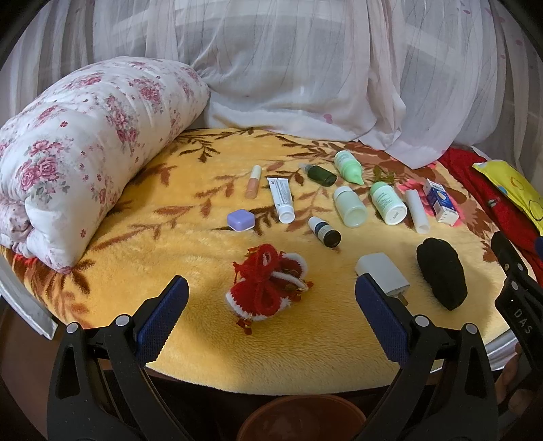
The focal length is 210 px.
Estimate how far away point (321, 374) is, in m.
0.136
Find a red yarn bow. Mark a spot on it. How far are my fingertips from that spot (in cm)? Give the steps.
Where the fingertips would meet: at (272, 274), depth ≈ 13.1 cm
Red yarn bow: at (268, 288), depth ≈ 15.1 cm
Ahead = object depth − fingertip depth = 15.1 − 13.1 = 2.0 cm
Right of the fingertips ≈ -0.3 cm
Down from the fingertips ≈ 1.7 cm
Total distance = √(ahead² + right² + down²) = √(2.0² + (-0.3)² + 1.7²) = 2.6 cm
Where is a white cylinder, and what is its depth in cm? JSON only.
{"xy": [417, 211], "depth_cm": 31.3}
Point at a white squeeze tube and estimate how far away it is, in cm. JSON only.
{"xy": [282, 200], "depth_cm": 30.9}
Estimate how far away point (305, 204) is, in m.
0.339
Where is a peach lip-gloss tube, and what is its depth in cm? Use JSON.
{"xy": [254, 181], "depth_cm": 34.4}
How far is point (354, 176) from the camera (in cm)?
38.2
